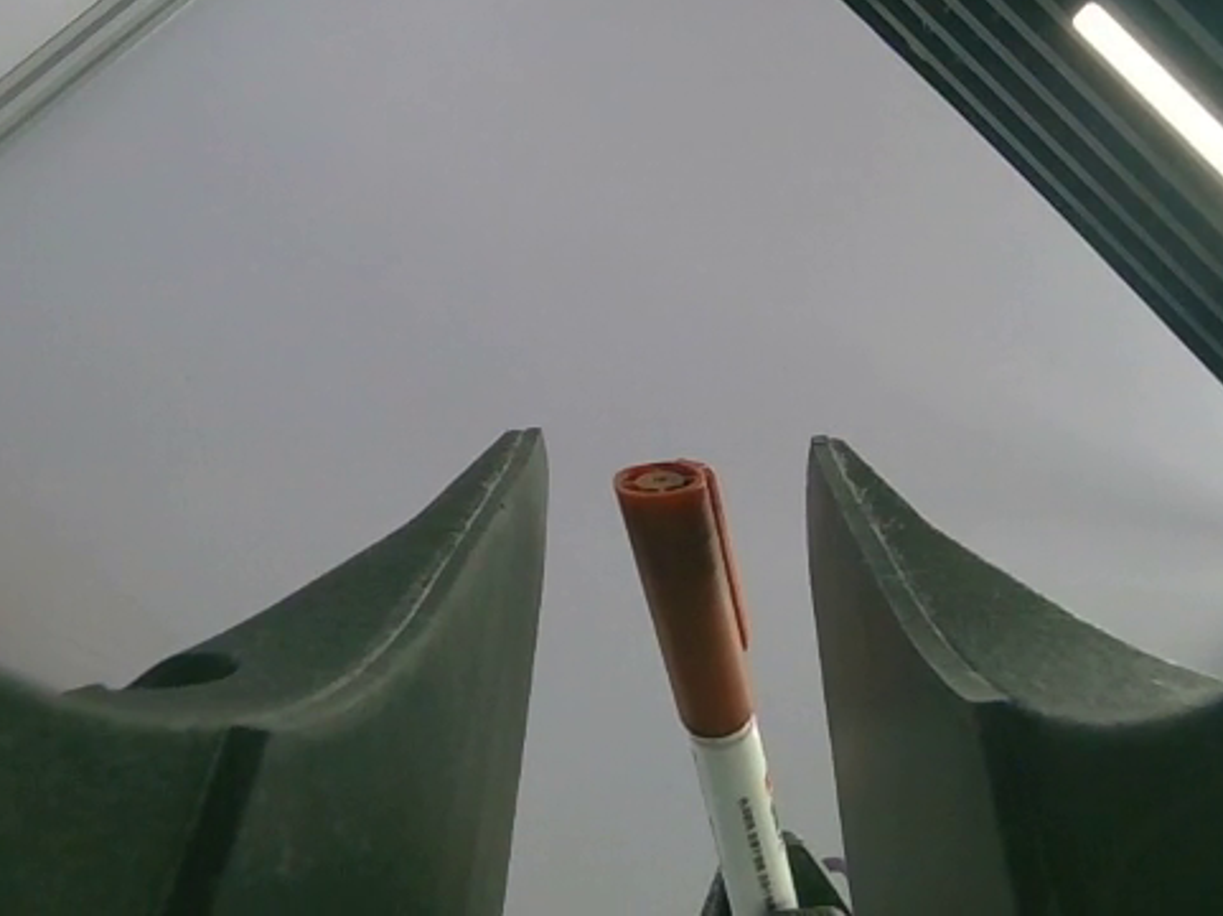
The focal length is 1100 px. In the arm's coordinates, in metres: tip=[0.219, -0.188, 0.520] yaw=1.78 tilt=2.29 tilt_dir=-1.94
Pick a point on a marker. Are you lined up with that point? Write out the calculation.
Marker: pixel (664, 489)
Where the gripper would land if it went straight down: (666, 470)
Gap right in the picture ≈ 0.003 m
Gap up in the picture ≈ -0.009 m
Picture right, in the arm's axes = (cos(yaw), sin(yaw)) = (cos(1.78), sin(1.78)) = (-0.208, 0.978)
Picture up, in the arm's axes = (-sin(yaw), cos(yaw)) = (-0.978, -0.208)
Move = gap right · picture right + gap up · picture up = 0.003 · (-0.208, 0.978) + (-0.009) · (-0.978, -0.208) = (0.008, 0.005) m
New position = tip + move = (0.219, -0.188) + (0.008, 0.005) = (0.227, -0.183) m
Length of the move = √(0.008² + 0.005²) = 0.009 m
Lined up (within 0.02 m)? 0.009 < 0.02, so yes
